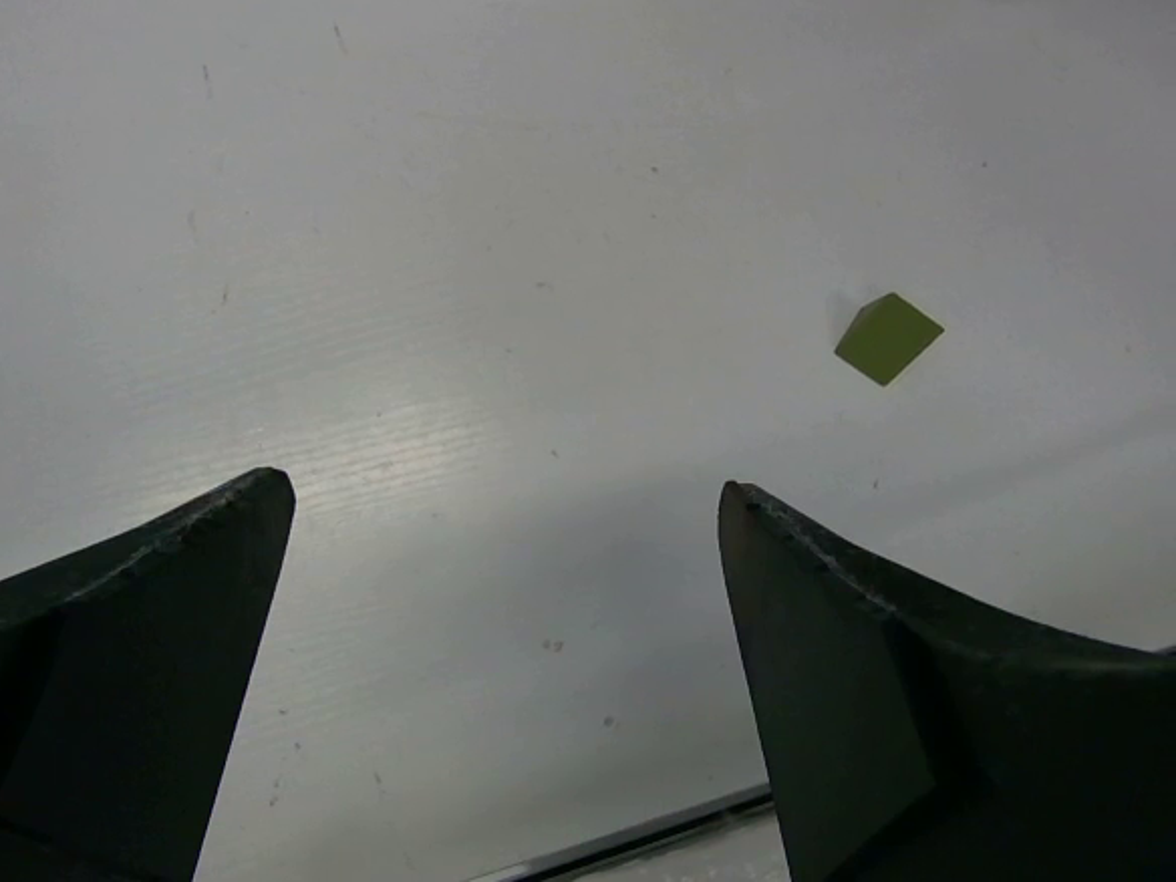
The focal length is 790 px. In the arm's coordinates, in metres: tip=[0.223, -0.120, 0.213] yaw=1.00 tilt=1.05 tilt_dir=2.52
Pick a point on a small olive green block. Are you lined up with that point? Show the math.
Small olive green block: pixel (891, 329)
Spot straight below the gripper: (478, 518)
Gap right in the image ≈ 0.182 m
Gap up in the image ≈ 0.085 m
Image right, in the arm's axes = (cos(yaw), sin(yaw)) = (cos(1.00), sin(1.00)) = (0.540, 0.841)
Image up, in the arm's axes = (-sin(yaw), cos(yaw)) = (-0.841, 0.540)
Move = gap right × image right + gap up × image up = 0.182 × (0.540, 0.841) + 0.085 × (-0.841, 0.540) = (0.027, 0.199) m
Target = tip + move = (0.223, -0.120) + (0.027, 0.199) = (0.250, 0.079) m
Length of the move = √(0.027² + 0.199²) = 0.201 m
Lined up (within 0.02 m)? 0.201 ≥ 0.02, so no
